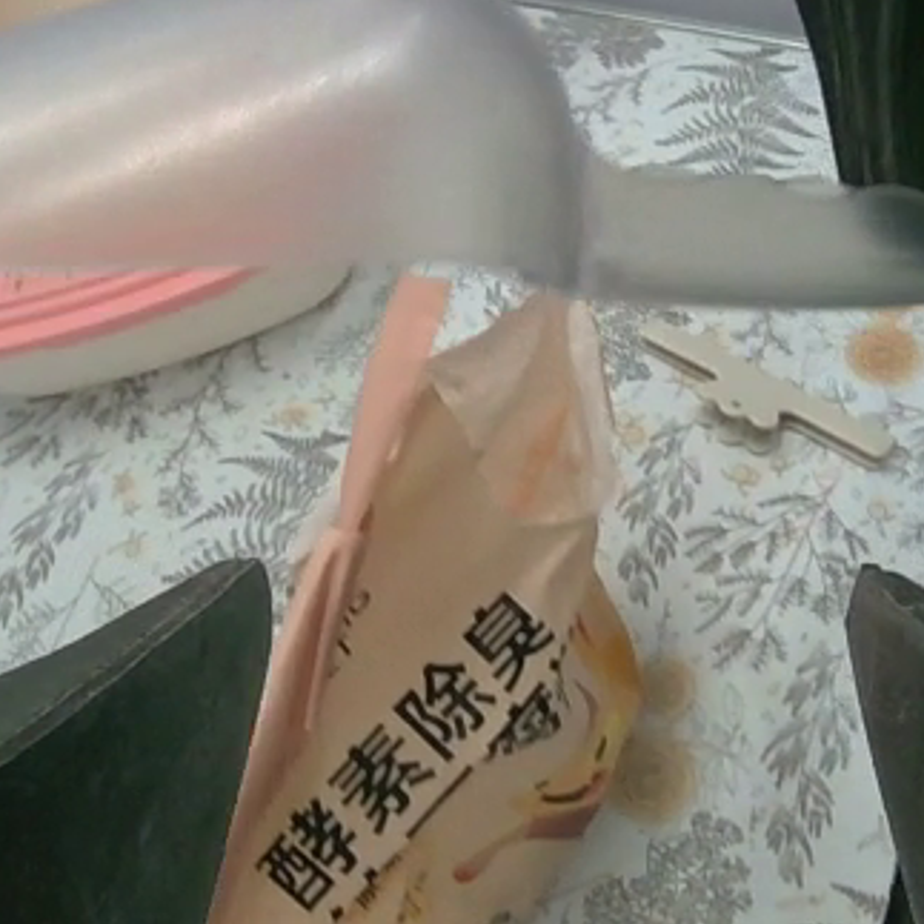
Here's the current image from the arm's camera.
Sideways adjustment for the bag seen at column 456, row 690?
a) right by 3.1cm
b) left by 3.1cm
b
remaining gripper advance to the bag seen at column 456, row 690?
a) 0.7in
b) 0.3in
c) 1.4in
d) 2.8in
d
